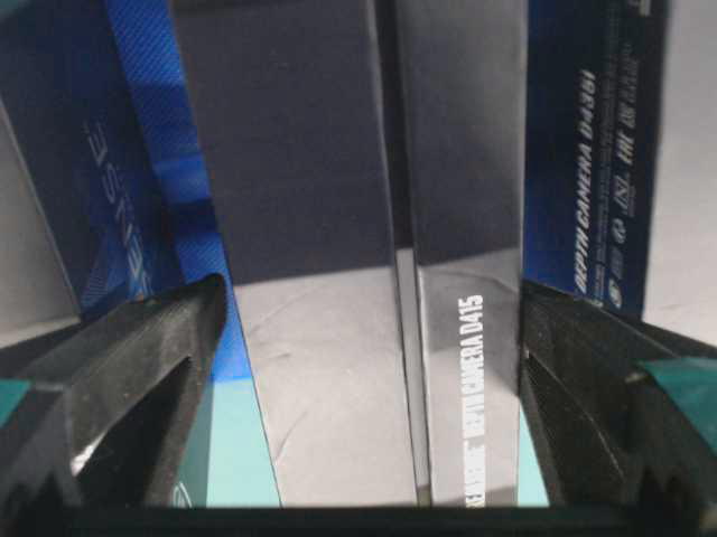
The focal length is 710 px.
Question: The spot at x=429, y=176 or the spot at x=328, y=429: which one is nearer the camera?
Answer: The spot at x=429, y=176 is the nearer one.

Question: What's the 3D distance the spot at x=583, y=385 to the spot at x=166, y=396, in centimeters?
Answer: It comes to 7.8 cm.

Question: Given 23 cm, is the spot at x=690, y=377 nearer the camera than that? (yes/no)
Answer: yes

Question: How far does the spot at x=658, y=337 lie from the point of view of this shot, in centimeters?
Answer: Close to 11.2 cm.

